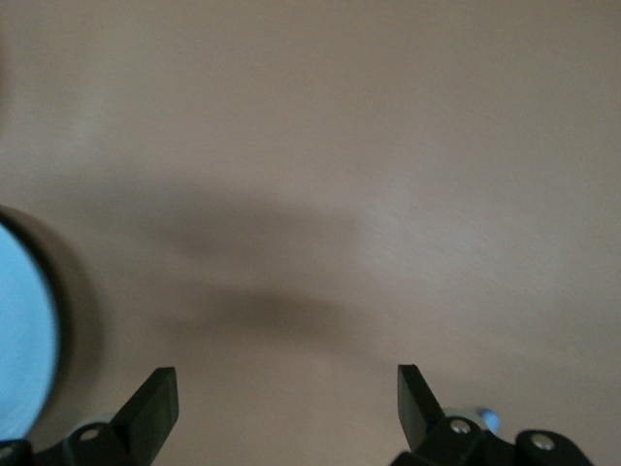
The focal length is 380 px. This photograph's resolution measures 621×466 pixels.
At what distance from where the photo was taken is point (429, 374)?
257mm

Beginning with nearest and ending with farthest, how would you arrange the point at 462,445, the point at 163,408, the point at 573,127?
the point at 462,445, the point at 163,408, the point at 573,127

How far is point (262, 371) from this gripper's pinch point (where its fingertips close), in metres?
0.104

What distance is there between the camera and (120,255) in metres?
0.260

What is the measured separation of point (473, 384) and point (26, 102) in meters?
0.369

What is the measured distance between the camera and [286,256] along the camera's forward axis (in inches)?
10.18

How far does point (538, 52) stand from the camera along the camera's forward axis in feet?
0.839

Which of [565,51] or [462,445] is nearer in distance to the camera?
[462,445]

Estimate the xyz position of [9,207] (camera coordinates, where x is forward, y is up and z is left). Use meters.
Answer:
(0.261, 0.019, 0.213)

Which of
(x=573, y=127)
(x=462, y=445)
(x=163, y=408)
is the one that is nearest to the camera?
(x=462, y=445)

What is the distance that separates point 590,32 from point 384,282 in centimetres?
22.2

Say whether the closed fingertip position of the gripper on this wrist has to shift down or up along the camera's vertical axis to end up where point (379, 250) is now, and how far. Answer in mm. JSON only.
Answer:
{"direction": "up", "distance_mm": 49}

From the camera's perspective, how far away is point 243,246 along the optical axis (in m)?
0.259

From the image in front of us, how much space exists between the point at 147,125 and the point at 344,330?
19.7cm

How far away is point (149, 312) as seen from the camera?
260 millimetres

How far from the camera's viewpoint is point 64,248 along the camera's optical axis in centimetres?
26.1

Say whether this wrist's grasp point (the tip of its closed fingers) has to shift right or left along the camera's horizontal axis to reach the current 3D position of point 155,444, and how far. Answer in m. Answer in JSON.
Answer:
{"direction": "left", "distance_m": 0.043}

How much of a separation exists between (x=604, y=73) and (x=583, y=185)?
78 mm

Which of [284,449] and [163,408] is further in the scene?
[284,449]

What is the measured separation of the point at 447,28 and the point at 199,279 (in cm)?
24.4

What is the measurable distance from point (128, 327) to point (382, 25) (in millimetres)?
274

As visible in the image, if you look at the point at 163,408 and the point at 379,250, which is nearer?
the point at 163,408

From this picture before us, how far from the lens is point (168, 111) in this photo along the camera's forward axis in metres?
0.260

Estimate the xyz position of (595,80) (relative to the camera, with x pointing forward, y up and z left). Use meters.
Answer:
(0.255, 0.106, -0.194)

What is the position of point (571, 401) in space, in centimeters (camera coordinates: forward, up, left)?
(25.5, -11.4, -17.8)

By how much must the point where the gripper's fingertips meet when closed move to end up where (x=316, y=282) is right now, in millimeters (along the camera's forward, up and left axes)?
(94, 27, -14)

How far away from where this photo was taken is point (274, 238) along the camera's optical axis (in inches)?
10.19
